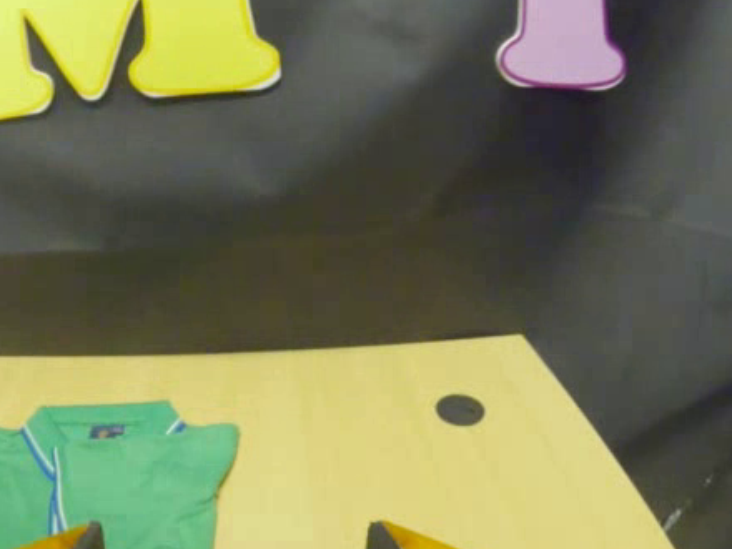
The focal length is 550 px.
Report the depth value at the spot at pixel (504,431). 52.6 cm
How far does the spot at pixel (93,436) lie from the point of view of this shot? 46.3 cm
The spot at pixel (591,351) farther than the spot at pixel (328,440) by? 16.0 cm
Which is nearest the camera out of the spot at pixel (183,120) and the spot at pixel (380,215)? The spot at pixel (183,120)
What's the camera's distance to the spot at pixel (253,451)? 47.8 cm
